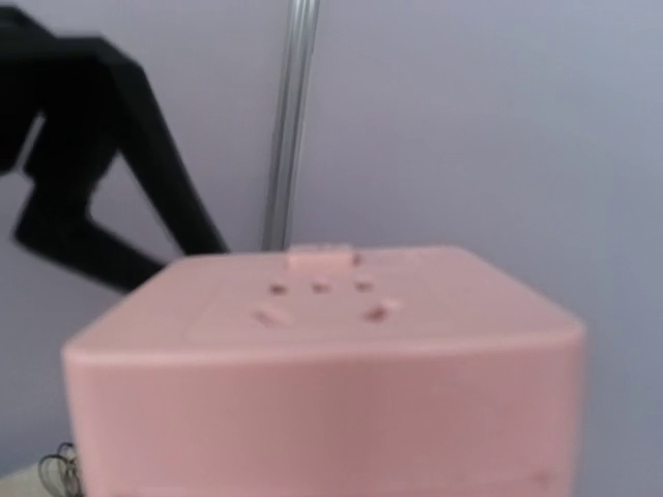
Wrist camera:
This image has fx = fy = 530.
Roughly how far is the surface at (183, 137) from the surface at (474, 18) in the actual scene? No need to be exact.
Approx. 39 cm
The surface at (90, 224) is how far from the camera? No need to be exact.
Approx. 16 cm
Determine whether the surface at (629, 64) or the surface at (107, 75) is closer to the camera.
The surface at (107, 75)
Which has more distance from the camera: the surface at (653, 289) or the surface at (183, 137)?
The surface at (183, 137)
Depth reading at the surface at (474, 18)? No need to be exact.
Approx. 58 cm
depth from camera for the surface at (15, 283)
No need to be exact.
Approx. 54 cm
